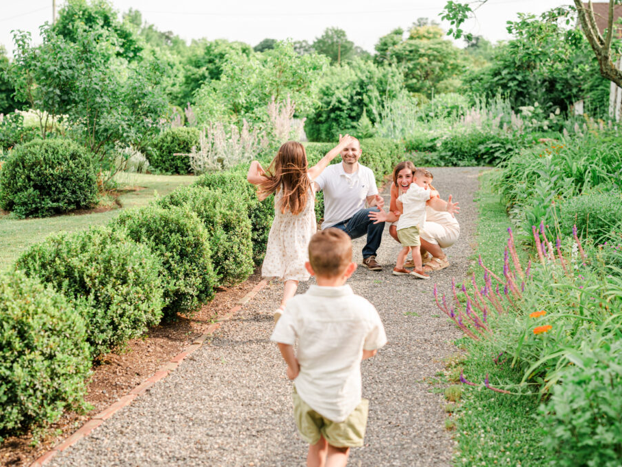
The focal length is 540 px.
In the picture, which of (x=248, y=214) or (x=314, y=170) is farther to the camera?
(x=248, y=214)

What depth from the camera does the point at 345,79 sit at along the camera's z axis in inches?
1070

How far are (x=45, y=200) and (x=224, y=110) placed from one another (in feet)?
23.2

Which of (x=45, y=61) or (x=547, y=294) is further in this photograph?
(x=45, y=61)

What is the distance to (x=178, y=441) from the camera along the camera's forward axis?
2.97m

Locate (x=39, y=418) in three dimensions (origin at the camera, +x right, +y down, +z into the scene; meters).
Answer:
(-1.40, 0.95, 2.78)

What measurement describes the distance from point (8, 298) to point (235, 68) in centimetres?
1336

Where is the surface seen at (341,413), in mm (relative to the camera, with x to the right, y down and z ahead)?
(125, 735, 2211)

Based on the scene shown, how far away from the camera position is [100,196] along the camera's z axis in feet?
31.0

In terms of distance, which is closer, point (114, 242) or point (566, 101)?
point (114, 242)

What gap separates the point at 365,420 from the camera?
232 cm

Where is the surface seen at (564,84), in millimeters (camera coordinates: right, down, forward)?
(9019, -5289, 19384)

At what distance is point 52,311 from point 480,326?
2.87 m

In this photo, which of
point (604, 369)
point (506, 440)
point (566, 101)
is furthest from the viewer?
point (566, 101)

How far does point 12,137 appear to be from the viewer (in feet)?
32.2

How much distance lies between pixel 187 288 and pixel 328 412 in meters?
2.49

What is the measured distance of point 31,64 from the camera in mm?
9065

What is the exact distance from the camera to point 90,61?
9.31 m

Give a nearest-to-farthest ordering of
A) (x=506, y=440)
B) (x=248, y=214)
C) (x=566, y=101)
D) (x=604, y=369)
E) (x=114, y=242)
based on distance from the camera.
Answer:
(x=604, y=369) < (x=506, y=440) < (x=114, y=242) < (x=248, y=214) < (x=566, y=101)

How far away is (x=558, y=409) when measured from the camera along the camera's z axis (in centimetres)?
190

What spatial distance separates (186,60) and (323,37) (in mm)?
37027

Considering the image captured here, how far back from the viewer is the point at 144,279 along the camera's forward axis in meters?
3.83

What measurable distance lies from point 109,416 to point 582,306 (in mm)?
2887
